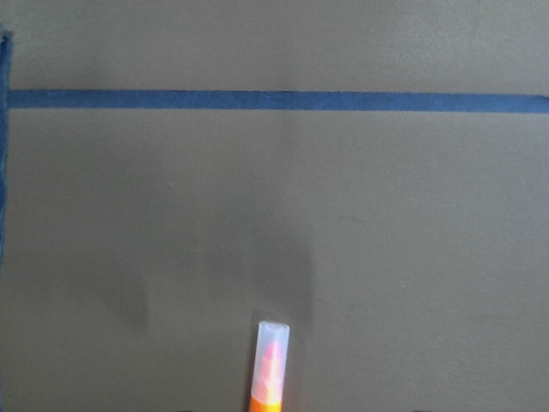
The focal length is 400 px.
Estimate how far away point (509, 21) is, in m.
0.217
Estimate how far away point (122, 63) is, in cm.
21.4
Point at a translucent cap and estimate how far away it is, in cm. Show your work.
Pixel: (273, 335)
Endpoints: (255, 361), (285, 364)
Size in the image = sqrt((285 - 255)^2 + (364 - 361)^2) = 30 px
Physical size ≈ 1.5 cm
Distance = focal length * physical size / size in the image = 400 * 1.5 / 30 = 20.0 cm
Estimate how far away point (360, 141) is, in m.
0.213
